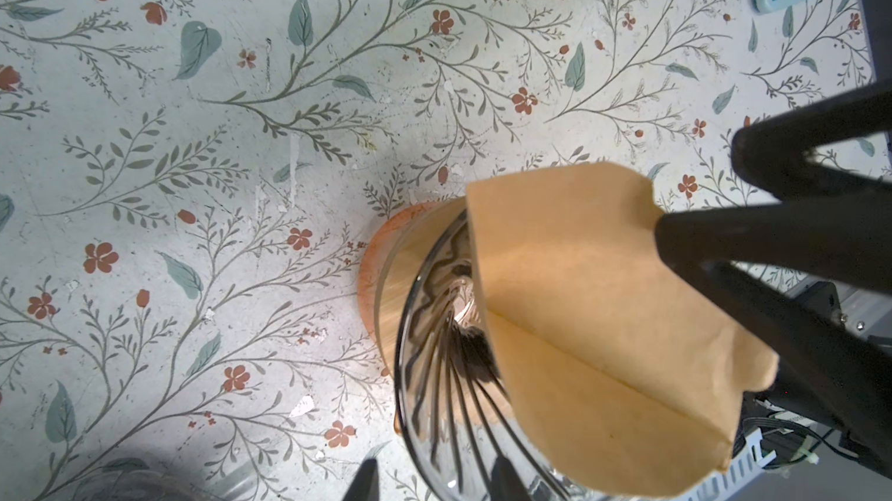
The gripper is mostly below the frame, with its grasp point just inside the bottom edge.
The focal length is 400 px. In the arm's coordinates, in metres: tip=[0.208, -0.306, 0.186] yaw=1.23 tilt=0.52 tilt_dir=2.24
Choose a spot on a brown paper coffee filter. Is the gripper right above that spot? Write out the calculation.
Brown paper coffee filter: pixel (607, 313)
Where the gripper would land: (411, 446)
Offset right in the image ≈ 0.063 m
Offset up in the image ≈ 0.033 m
Image right, in the arm's axes = (cos(yaw), sin(yaw)) = (cos(1.23), sin(1.23)) = (0.334, 0.942)
Image up, in the arm's axes = (-sin(yaw), cos(yaw)) = (-0.942, 0.334)
Move = offset right × image right + offset up × image up = 0.063 × (0.334, 0.942) + 0.033 × (-0.942, 0.334) = (-0.010, 0.070) m
Target = tip + move = (0.208, -0.306) + (-0.010, 0.070) = (0.198, -0.236) m
Distance to move = √((-0.010)² + 0.070²) = 0.071 m
Lined up (within 0.02 m)? 0.071 ≥ 0.02, so no
